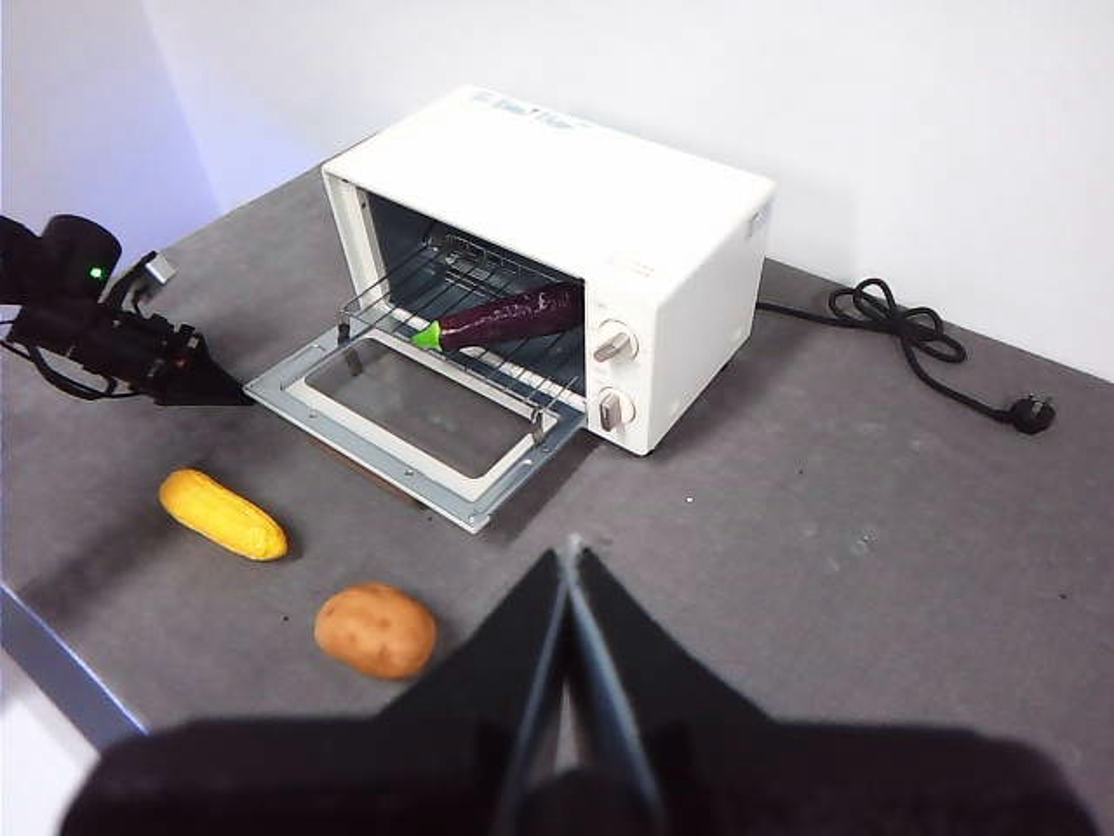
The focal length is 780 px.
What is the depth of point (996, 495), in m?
0.702
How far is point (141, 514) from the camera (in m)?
0.694
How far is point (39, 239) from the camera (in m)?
0.592
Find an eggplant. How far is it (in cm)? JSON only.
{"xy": [550, 309], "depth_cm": 70.7}
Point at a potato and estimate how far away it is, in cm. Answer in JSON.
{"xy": [373, 627], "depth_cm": 56.2}
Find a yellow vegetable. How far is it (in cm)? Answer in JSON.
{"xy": [192, 497], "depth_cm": 66.4}
